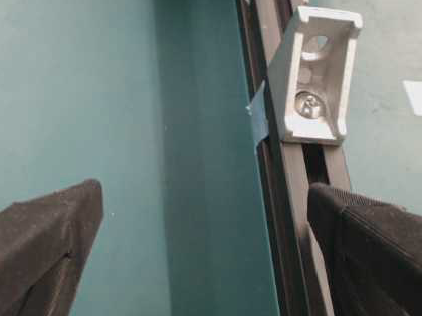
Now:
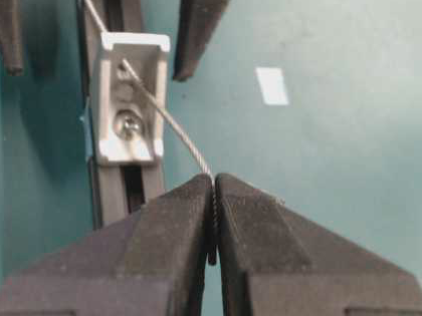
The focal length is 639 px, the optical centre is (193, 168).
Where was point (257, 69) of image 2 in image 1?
[404, 82]
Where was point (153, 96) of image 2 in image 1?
[338, 76]
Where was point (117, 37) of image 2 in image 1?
[312, 11]
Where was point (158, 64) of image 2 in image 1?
[348, 42]
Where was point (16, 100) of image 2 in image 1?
[174, 94]
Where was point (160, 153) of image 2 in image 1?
[343, 133]
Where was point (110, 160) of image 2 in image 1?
[294, 135]
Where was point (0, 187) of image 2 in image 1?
[161, 172]
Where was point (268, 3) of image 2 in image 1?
[410, 23]
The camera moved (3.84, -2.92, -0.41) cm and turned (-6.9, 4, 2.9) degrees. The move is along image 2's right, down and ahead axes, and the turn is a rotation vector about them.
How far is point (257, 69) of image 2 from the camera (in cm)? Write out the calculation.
Same point in image 1: (404, 82)
Lens distortion: small
Corrected for the turn = (404, 82) rotated by (6.9, -4, -2.9) degrees = (354, -5)
Disparity in x = 354 − 257 = 97 px
Pixels from centre = 354 − 193 = 161 px
Depth = (focal length × move right − pixels from centre × move ahead) ÷ disparity = (639 × 3.84 − 161 × (-0.41)) ÷ 97 = (2453.76 − (-66.01)) ÷ 97 = 2519.77 ÷ 97 = 26.0 cm
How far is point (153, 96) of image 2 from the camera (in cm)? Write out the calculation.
Same point in image 1: (338, 76)
Lens distortion: small
Corrected for the turn = (338, 76) rotated by (6.9, -4, -2.9) degrees = (288, -9)
Disparity in x = 288 − 153 = 135 px
Pixels from centre = 288 − 193 = 95 px
Depth = (focal length × move right − pixels from centre × move ahead) ÷ disparity = (639 × 3.84 − 95 × (-0.41)) ÷ 135 = (2453.76 − (-38.95)) ÷ 135 = 2492.71 ÷ 135 = 18.5 cm
